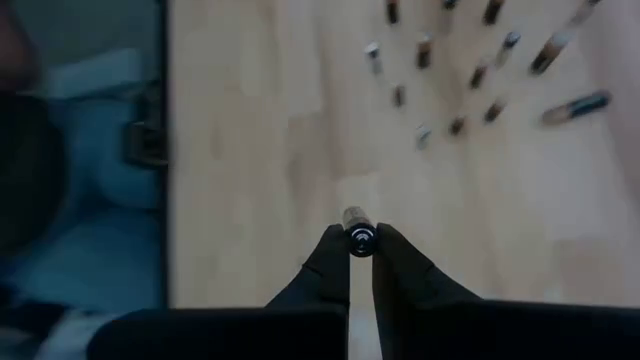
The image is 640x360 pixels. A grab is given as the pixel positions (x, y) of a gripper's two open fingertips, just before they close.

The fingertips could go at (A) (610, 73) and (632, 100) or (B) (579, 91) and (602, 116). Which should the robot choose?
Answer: B

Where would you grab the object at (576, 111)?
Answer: [[567, 93], [585, 127]]

